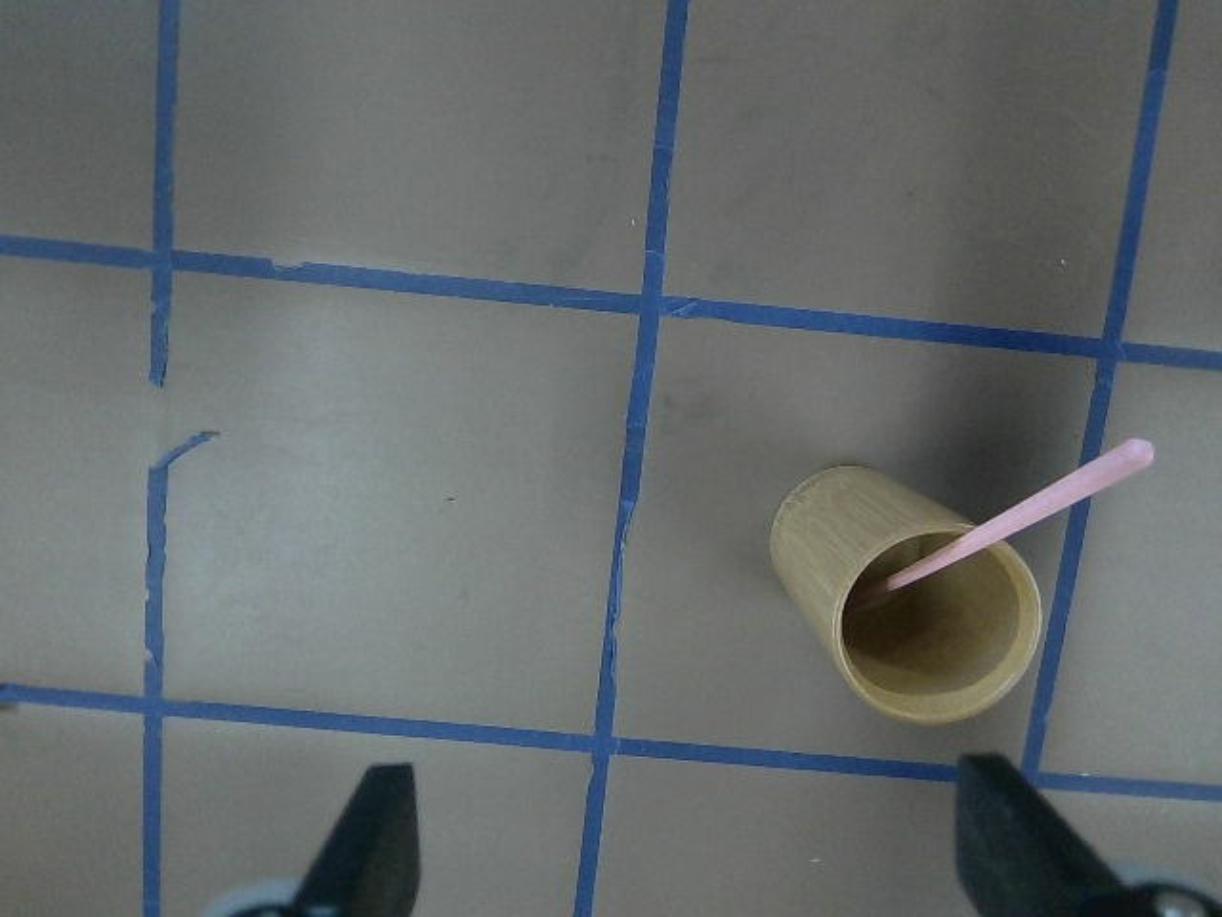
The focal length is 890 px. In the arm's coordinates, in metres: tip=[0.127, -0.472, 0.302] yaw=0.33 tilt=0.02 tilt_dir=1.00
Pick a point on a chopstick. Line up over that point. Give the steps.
Chopstick: at (1032, 512)
Spot straight below the gripper: (632, 509)
Error right in the picture ≈ 0.129 m
Error up in the picture ≈ 0.024 m
Picture right, in the arm's axes = (cos(yaw), sin(yaw)) = (cos(0.33), sin(0.33)) = (0.946, 0.324)
Picture up, in the arm's axes = (-sin(yaw), cos(yaw)) = (-0.324, 0.946)
Move = error right * picture right + error up * picture up = 0.129 * (0.946, 0.324) + 0.024 * (-0.324, 0.946) = (0.114, 0.065) m
New position = tip + move = (0.127, -0.472) + (0.114, 0.065) = (0.241, -0.407) m
Distance to move = sqrt(0.114^2 + 0.065^2) = 0.131 m
Lined up before the move (within 0.02 m)? 0.131 >= 0.02, so no
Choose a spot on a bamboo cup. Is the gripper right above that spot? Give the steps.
Bamboo cup: at (917, 621)
Spot straight below the gripper: (632, 509)
Error right in the picture ≈ 0.136 m
Error up in the picture ≈ -0.051 m
Picture right, in the arm's axes = (cos(yaw), sin(yaw)) = (cos(0.33), sin(0.33)) = (0.946, 0.324)
Picture up, in the arm's axes = (-sin(yaw), cos(yaw)) = (-0.324, 0.946)
Move = error right * picture right + error up * picture up = 0.136 * (0.946, 0.324) + (-0.051) * (-0.324, 0.946) = (0.145, -0.004) m
New position = tip + move = (0.127, -0.472) + (0.145, -0.004) = (0.272, -0.476) m
Distance to move = sqrt(0.145^2 + (-0.004)^2) = 0.145 m
Lined up (within 0.02 m)? 0.145 >= 0.02, so no
